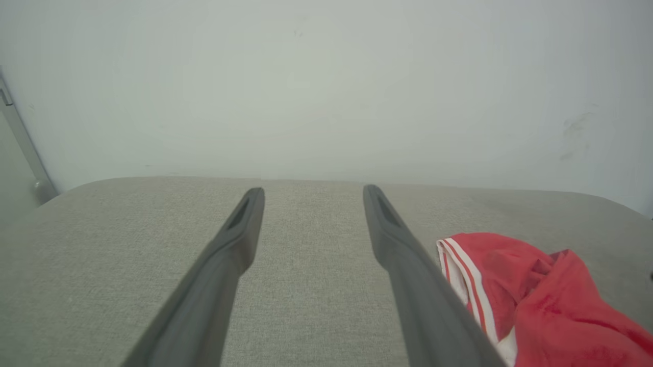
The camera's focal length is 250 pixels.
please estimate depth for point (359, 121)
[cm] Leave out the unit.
59.1
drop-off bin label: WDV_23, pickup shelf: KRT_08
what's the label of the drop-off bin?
it's WDV_23
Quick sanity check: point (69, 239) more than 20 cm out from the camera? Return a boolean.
True
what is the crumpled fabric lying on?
it's lying on the grey surface in front of the wall.
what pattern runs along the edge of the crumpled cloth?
stripes
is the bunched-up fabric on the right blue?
no, it's red
